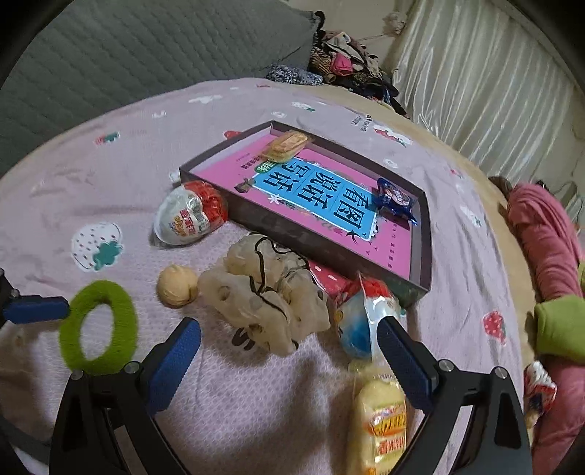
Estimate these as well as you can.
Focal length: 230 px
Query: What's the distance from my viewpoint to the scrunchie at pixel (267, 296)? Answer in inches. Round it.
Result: 5 in
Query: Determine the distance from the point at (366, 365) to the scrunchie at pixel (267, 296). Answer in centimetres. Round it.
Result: 8 cm
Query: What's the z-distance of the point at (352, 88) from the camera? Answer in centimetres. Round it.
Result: 131 cm
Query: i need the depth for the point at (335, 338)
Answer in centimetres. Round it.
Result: 17 cm
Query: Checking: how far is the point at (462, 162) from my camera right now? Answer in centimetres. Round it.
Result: 87 cm
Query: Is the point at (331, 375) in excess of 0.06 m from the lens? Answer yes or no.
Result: yes
